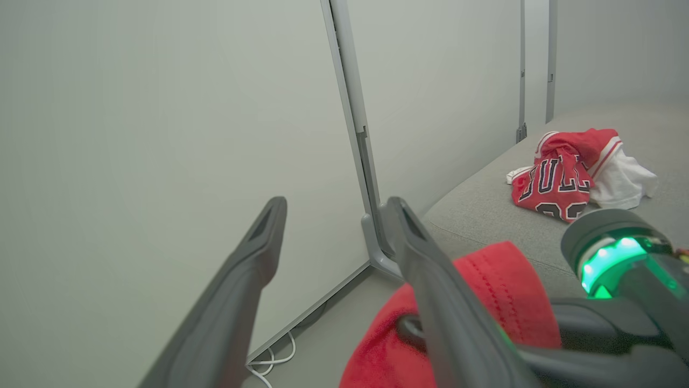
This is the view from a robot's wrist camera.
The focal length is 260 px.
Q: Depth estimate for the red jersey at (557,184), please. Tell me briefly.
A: In this image, the depth of the red jersey at (557,184) is roughly 0.411 m.
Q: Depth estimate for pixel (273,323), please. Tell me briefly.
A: In this image, the depth of pixel (273,323) is roughly 0.682 m.
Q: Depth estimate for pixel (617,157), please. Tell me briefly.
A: In this image, the depth of pixel (617,157) is roughly 0.383 m.
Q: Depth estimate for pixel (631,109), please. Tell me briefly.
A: In this image, the depth of pixel (631,109) is roughly 0.912 m.
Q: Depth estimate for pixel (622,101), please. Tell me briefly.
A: In this image, the depth of pixel (622,101) is roughly 1.038 m.
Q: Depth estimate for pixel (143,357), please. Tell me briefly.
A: In this image, the depth of pixel (143,357) is roughly 0.503 m.
